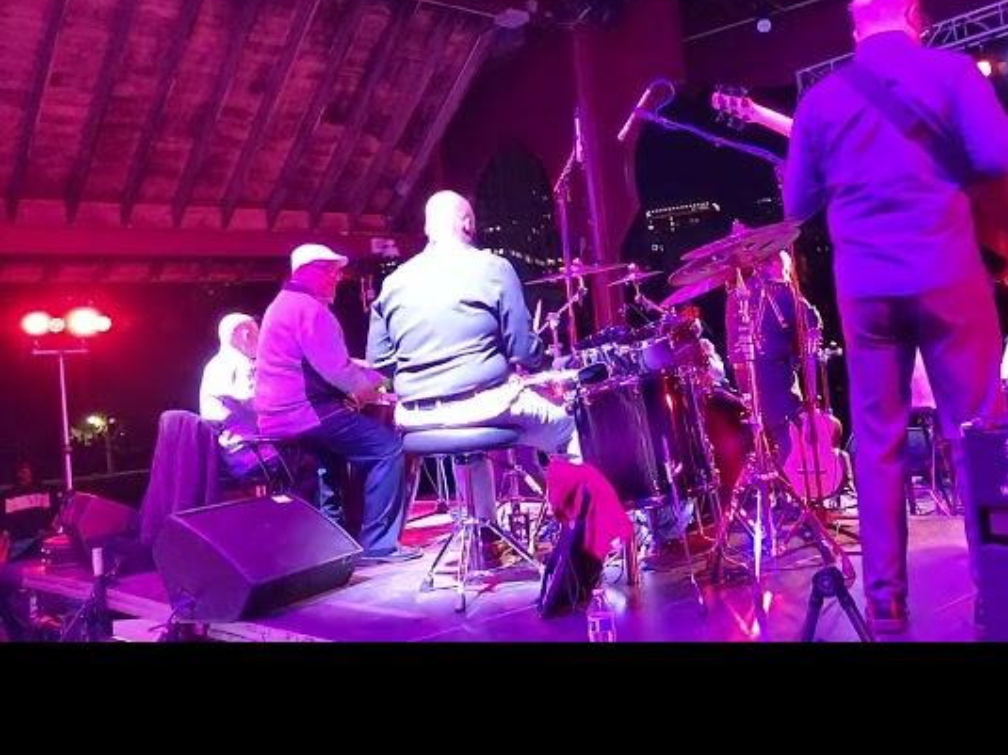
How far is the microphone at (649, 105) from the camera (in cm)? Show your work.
Opposite edges: (616, 136), (674, 85)
True size parallel to the image plane ≈ 36.8 cm
Apparent size = √((674 − 616)² + (136 − 85)²) = 77 px
Focal length ≈ 960 px
Depth = focal length × true size ÷ apparent size = 960 × 36.8 ÷ 77 = 458.8 cm
